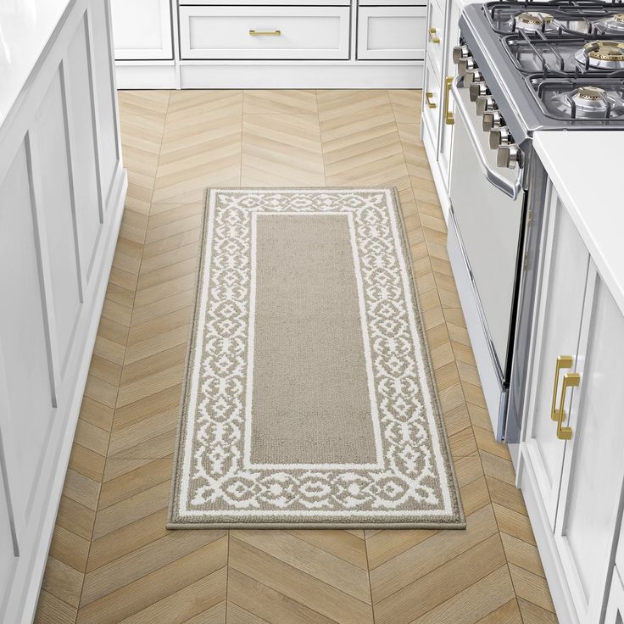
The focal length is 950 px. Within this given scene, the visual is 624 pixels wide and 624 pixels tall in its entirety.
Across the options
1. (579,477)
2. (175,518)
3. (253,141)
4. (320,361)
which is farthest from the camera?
(253,141)

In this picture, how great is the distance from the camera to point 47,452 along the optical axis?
2.16 m

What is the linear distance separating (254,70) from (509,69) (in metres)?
2.65

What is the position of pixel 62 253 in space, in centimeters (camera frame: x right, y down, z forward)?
(-64, -15, 244)

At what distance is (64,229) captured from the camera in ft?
8.09

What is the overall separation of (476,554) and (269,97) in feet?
10.1

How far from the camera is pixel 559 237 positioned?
194 centimetres

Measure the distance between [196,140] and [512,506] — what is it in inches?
99.0

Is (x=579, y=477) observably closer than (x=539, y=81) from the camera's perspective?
Yes

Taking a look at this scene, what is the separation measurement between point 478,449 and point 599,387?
0.84 metres

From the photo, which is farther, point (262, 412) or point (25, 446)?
point (262, 412)

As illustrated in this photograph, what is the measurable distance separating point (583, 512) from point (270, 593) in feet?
2.26

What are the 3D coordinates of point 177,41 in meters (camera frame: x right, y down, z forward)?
(-0.66, -1.32, 4.66)

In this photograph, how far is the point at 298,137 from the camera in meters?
4.26

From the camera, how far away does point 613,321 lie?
1592 millimetres

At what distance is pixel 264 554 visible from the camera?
214 cm

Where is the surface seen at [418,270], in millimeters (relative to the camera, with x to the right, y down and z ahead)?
(364, -141, 3256)

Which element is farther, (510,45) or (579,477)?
(510,45)

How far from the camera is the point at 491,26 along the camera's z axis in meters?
2.60

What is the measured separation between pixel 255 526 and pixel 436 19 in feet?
7.50

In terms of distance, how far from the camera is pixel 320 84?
15.8 feet

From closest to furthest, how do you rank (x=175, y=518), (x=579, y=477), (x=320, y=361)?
(x=579, y=477) < (x=175, y=518) < (x=320, y=361)

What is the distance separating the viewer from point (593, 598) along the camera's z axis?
1686 mm
